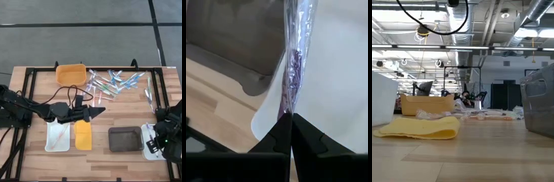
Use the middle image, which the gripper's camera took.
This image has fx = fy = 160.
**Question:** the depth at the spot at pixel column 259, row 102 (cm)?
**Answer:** 27.9

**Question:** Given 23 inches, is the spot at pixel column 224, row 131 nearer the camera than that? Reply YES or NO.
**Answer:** YES

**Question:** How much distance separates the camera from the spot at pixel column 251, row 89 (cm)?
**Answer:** 27.6

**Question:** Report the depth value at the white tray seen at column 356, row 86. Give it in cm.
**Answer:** 24.1

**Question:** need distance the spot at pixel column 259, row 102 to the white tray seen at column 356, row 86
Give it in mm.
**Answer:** 155

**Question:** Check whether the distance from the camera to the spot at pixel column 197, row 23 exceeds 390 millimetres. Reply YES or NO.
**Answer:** NO

